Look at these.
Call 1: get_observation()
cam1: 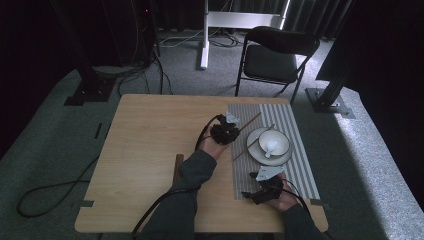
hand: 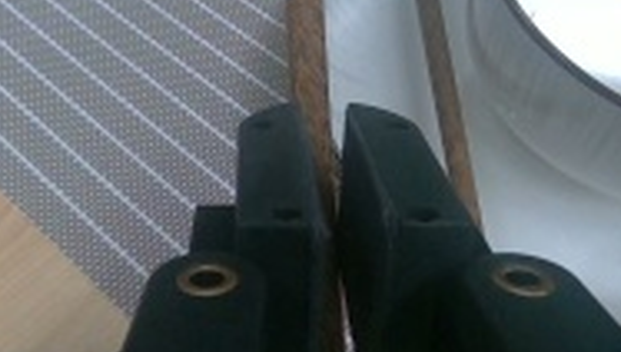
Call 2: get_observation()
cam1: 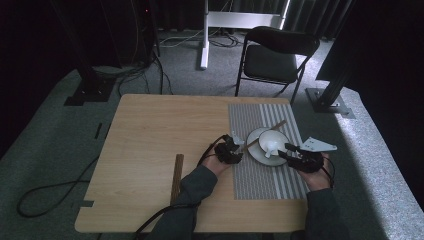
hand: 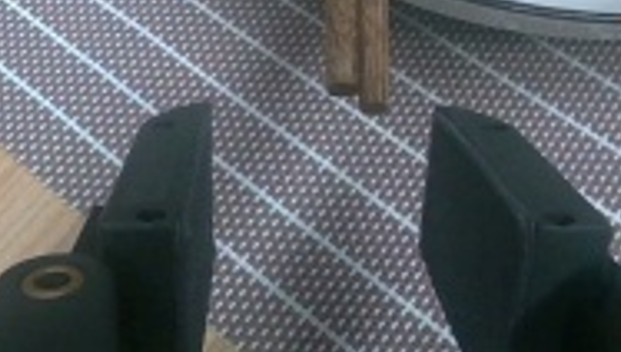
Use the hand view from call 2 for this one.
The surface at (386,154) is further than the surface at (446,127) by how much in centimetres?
4.7 cm.
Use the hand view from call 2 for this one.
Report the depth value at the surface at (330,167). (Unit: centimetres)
13.9 cm.
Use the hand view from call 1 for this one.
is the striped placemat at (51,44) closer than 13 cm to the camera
No.
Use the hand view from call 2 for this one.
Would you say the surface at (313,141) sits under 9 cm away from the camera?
No.
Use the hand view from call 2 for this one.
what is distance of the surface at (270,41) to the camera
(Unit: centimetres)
15.0 cm.
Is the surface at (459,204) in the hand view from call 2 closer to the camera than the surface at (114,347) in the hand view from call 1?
Yes.
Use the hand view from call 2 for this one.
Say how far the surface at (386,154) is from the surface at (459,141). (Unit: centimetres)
5.1 cm.
